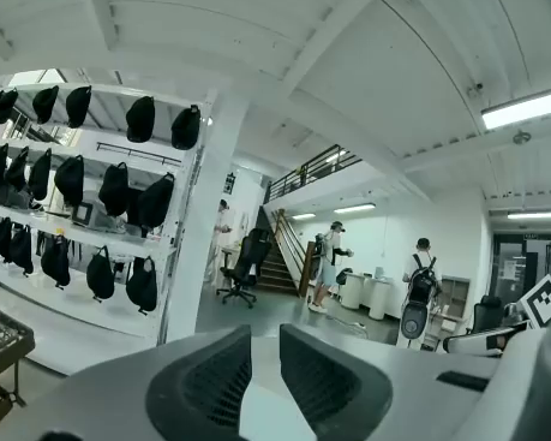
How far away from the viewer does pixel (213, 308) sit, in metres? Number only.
1.993
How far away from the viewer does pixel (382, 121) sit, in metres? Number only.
1.895
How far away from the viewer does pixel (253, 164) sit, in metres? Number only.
7.143
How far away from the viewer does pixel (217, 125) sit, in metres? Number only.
1.409
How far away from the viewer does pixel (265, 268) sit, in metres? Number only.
4.097
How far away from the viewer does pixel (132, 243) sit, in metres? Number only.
0.770
